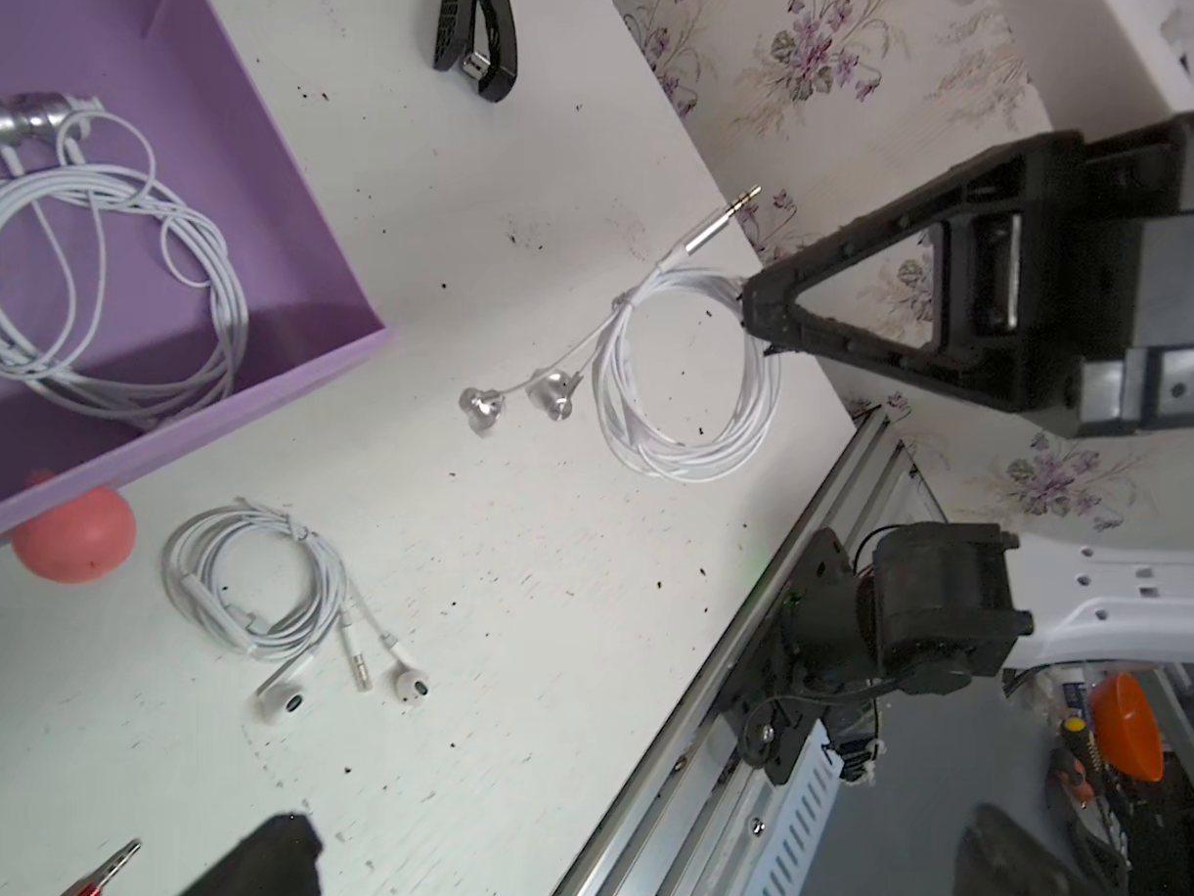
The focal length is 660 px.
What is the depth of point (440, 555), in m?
0.320
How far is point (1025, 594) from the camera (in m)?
0.367
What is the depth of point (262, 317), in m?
0.225
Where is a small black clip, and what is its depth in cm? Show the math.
Location: (475, 20)
Edges: (439, 12), (513, 21)
Apparent span = √((513 - 439)² + (21 - 12)²) = 75 px
True span ≈ 4.7 cm
Depth = focal length × true span / apparent span = 660 × 4.7 / 75 = 41.4 cm
